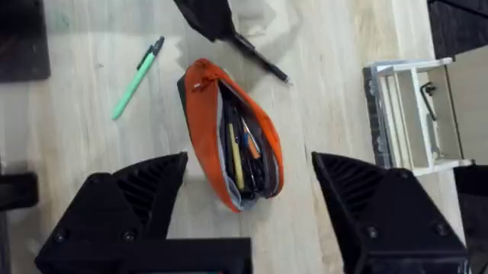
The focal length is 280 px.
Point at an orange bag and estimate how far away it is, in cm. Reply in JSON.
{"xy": [206, 84], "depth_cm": 37.7}
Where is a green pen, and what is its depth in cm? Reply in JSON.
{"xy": [153, 50], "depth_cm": 43.4}
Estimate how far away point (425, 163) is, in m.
0.458
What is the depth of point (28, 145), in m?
0.391
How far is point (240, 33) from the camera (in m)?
0.474
